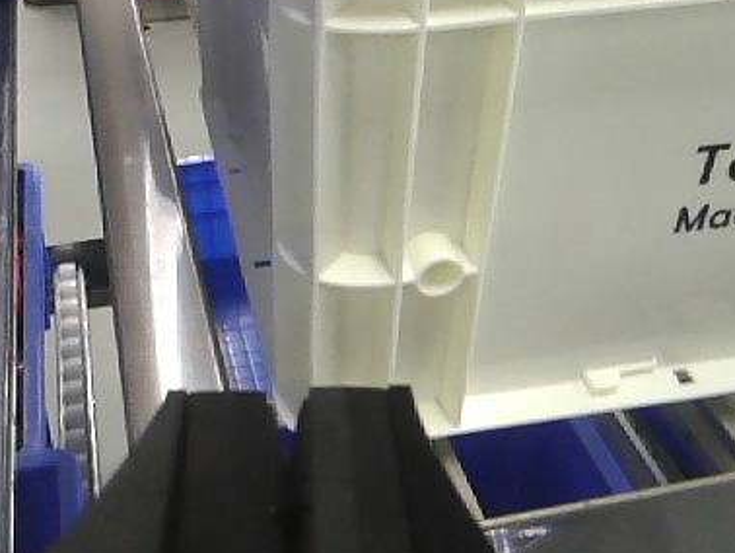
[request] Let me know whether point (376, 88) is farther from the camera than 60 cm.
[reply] no
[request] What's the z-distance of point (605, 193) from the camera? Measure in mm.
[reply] 318 mm
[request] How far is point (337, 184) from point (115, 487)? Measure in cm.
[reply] 20.1 cm
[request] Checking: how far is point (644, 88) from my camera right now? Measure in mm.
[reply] 293 mm
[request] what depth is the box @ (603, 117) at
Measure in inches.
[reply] 11.7 in
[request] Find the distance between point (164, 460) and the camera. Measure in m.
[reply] 0.100 m
